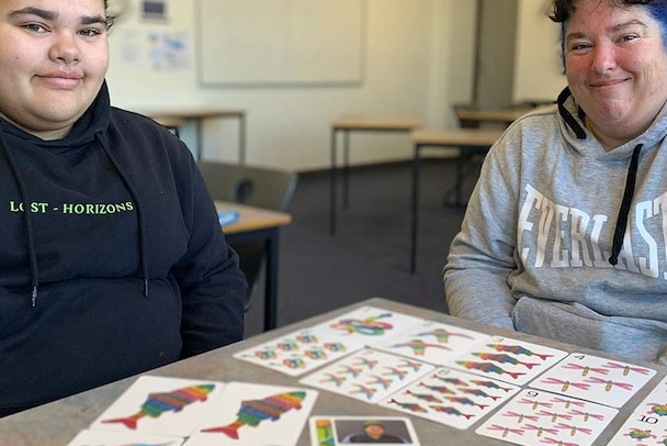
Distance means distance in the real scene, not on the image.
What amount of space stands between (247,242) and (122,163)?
34.4 inches

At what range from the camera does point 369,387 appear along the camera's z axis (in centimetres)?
102

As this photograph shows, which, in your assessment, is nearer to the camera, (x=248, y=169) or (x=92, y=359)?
(x=92, y=359)

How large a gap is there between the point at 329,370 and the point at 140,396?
9.9 inches

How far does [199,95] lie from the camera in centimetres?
665

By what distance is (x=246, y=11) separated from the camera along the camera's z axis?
6.83 metres

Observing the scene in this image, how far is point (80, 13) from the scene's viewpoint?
1.26 m

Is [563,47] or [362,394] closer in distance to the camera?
[362,394]

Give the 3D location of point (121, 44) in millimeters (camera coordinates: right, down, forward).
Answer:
(-1599, -1344, 6013)

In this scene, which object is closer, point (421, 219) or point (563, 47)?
point (563, 47)

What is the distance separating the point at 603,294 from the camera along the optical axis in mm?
1426

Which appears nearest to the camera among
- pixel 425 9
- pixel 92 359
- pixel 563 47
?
pixel 92 359

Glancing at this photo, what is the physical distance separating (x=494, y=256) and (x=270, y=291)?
0.86 m

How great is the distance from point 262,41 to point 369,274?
3347mm

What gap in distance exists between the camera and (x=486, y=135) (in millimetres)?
4543

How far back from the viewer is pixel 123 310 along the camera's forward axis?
4.23 ft

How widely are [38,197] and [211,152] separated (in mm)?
5672

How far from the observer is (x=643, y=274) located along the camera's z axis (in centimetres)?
138

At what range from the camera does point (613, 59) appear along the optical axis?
1389mm

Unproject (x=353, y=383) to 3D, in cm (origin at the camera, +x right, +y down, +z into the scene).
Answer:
(3, 21, 103)

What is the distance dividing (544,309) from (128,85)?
520 centimetres

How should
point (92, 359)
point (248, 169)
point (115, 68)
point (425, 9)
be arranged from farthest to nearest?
point (425, 9), point (115, 68), point (248, 169), point (92, 359)

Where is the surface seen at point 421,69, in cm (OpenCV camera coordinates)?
(100, -173, 898)
